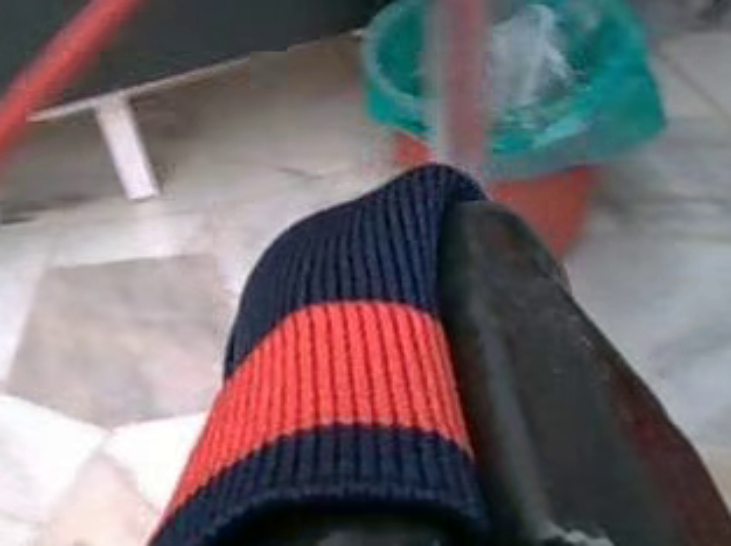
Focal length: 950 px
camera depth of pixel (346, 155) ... 122.7 centimeters
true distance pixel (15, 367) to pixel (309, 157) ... 45.8 centimeters
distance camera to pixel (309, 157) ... 123.0 centimeters
